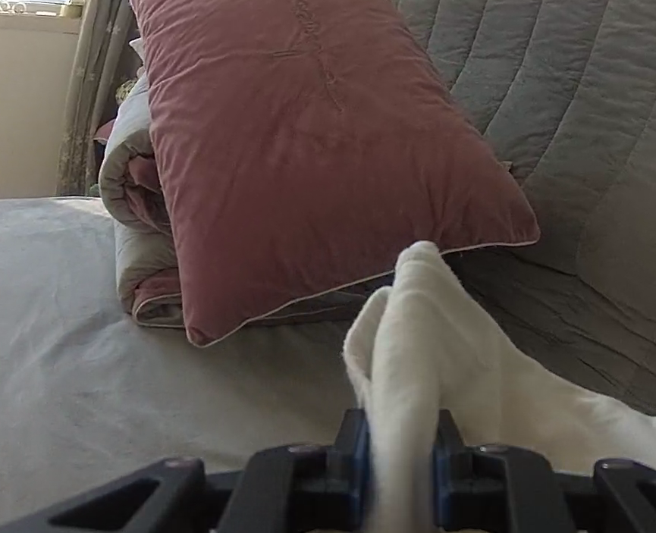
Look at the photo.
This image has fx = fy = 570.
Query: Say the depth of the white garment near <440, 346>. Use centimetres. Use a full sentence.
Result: The distance from the camera to the white garment near <440, 346> is 15.6 cm.
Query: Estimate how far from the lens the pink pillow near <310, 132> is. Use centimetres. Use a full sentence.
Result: The estimated depth of the pink pillow near <310, 132> from the camera is 59.7 cm.
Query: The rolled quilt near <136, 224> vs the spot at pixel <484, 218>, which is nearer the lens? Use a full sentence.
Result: For the rolled quilt near <136, 224> versus the spot at pixel <484, 218>, closer to the camera is the spot at pixel <484, 218>.
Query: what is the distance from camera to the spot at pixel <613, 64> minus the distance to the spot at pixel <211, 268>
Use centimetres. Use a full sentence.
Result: Behind the spot at pixel <211, 268>, at a greater camera distance, sits the spot at pixel <613, 64>, by 10.9 cm.
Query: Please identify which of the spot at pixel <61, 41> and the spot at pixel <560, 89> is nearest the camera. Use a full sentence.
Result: Between the spot at pixel <61, 41> and the spot at pixel <560, 89>, the one more in the foreground is the spot at pixel <560, 89>.
